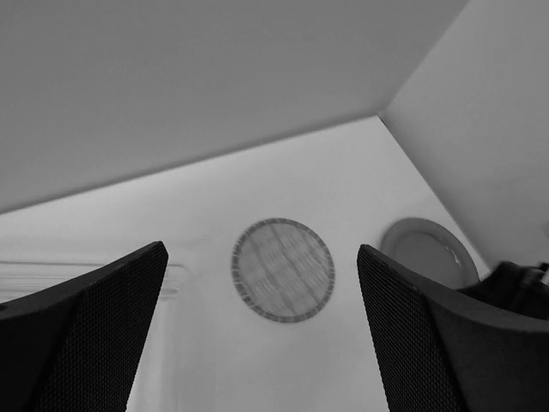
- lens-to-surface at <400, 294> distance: 0.10 m
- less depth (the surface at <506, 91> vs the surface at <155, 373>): the surface at <155, 373>
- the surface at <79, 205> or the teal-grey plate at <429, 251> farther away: the teal-grey plate at <429, 251>
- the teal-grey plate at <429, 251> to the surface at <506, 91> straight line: 0.33 m
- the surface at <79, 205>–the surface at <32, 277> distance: 0.12 m
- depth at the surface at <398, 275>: 0.10 m
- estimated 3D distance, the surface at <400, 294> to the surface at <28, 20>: 0.38 m
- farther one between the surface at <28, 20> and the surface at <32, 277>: the surface at <32, 277>
